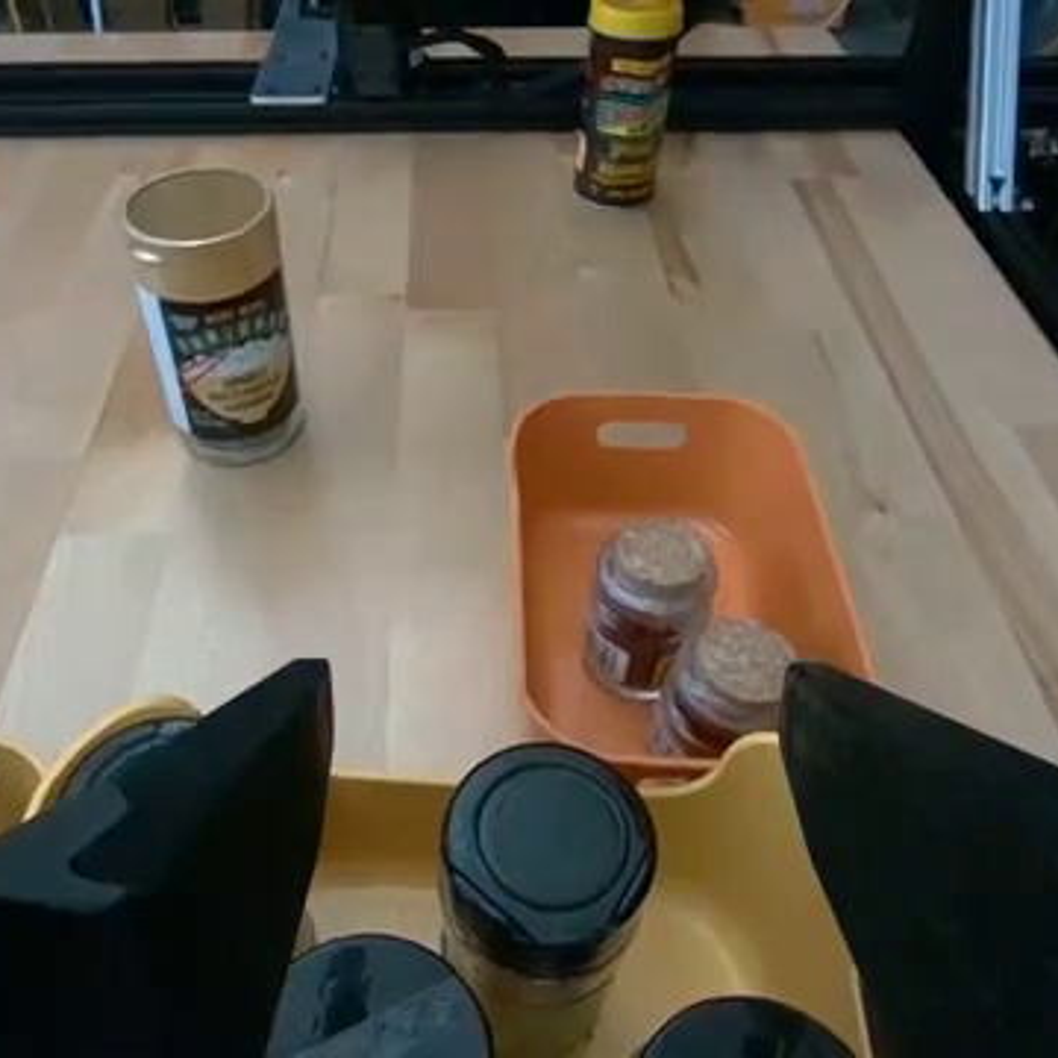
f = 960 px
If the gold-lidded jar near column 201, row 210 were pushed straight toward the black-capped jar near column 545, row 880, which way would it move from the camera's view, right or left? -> right
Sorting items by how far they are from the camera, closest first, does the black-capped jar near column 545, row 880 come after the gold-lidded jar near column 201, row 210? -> no
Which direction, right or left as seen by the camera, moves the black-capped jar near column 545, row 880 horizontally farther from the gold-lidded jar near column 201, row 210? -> right
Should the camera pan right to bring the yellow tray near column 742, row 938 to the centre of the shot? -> yes
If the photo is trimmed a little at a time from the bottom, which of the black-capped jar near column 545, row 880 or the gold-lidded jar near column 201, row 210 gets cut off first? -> the black-capped jar
